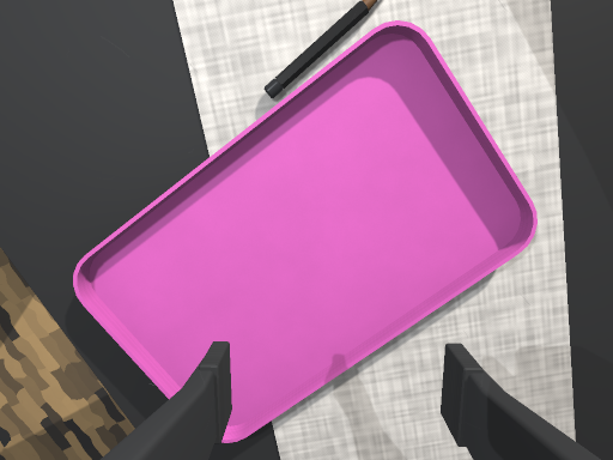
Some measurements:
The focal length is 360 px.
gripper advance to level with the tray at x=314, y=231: 106 mm
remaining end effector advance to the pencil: 100 mm
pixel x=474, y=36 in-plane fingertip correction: Right 83 mm, then up 142 mm
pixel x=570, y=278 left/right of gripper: Right
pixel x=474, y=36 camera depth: 205 mm
